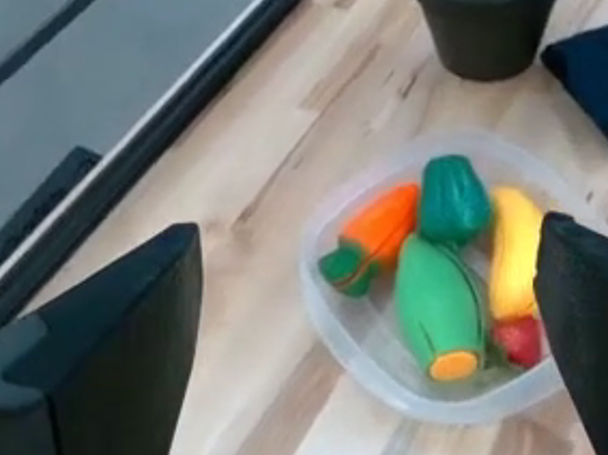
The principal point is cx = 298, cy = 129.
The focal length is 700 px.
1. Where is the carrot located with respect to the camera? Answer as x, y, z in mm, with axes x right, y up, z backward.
[48, -64, -443]
